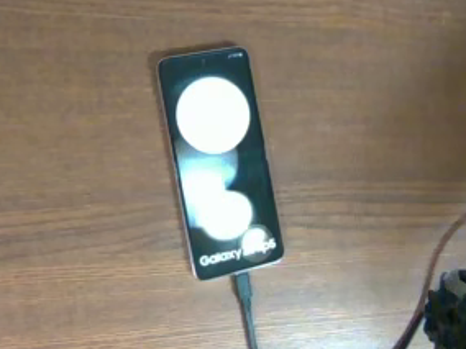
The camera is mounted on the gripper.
camera depth of the phone - 39.6 centimetres
the phone length - 16.7 centimetres
the phone width - 7.1 centimetres
